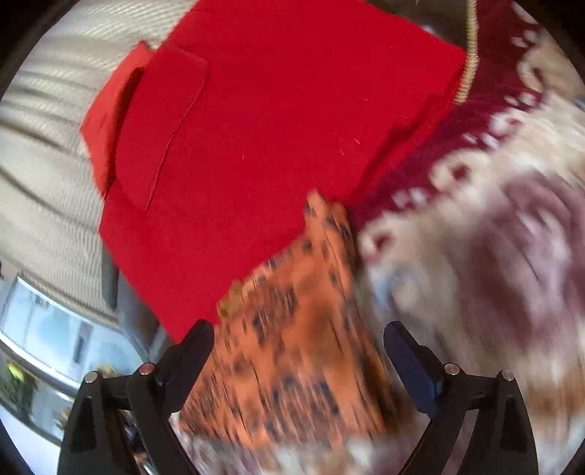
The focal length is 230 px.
Which is closest to the camera between the spot at pixel 154,124 and the spot at pixel 253,129?
=> the spot at pixel 253,129
In this picture, how far from the camera is the flat red folded garment at pixel 274,128? [centimeters]
=> approx. 25.0 centimeters
How far does the spot at pixel 267,146 lie from the point of view of this shot? [centimeters]
=> approx. 26.2 centimeters
Find the distance between the spot at pixel 321,155 and the camera. [centimeters]
=> approx. 24.2 centimeters
What is the distance between the camera and the spot at pixel 332,61? [centimeters]
=> approx. 18.7 centimeters
Compute the depth of the spot at pixel 400,137 in camera coordinates. [centimeters]
=> approx. 19.4 centimeters
Q: distance between the spot at pixel 400,137 and the spot at pixel 332,61? [centimeters]
=> approx. 12.1 centimeters
Find the distance between the flat red folded garment at pixel 274,128 and the spot at pixel 253,129. [centimeters]
=> approx. 3.0 centimeters
